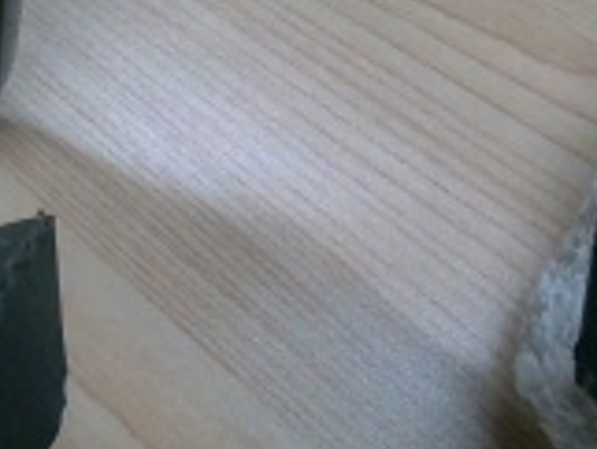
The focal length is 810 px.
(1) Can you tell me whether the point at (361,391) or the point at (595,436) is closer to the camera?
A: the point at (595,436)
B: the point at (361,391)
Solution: A
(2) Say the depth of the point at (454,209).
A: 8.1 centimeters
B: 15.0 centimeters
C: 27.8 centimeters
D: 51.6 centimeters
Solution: B
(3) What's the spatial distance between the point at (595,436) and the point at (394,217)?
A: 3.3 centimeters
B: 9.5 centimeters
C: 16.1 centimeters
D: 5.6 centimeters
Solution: D
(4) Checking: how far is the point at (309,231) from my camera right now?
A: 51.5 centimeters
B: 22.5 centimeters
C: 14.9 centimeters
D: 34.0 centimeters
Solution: C
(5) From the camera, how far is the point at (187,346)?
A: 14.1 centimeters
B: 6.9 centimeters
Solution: A
